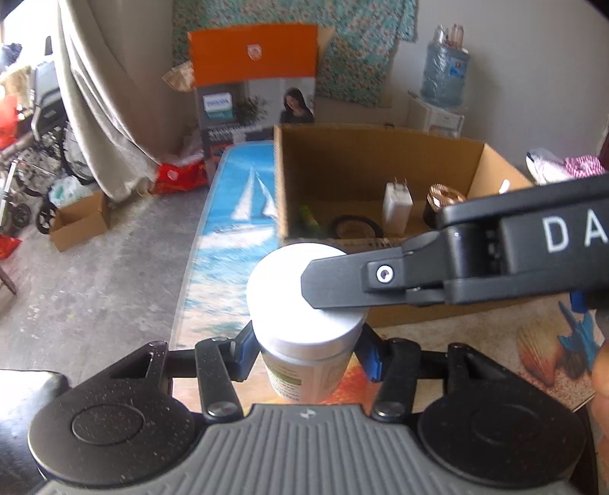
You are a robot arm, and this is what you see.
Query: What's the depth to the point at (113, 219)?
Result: 1.104 m.
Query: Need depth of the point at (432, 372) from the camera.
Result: 0.089 m.
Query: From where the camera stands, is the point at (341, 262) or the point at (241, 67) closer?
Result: The point at (341, 262).
